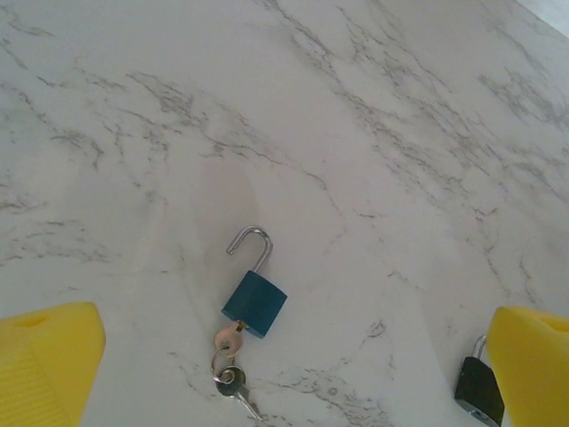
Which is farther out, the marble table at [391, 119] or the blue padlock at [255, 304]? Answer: the marble table
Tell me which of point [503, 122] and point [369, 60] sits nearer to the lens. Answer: point [369, 60]
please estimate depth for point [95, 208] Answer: 18.5 cm
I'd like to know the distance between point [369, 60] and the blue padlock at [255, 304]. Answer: 21.8 cm
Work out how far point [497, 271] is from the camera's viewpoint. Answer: 28.2 cm
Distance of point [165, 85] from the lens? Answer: 22.2 cm
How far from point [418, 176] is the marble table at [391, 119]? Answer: 4.8 cm
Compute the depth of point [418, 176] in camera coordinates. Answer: 28.1 cm
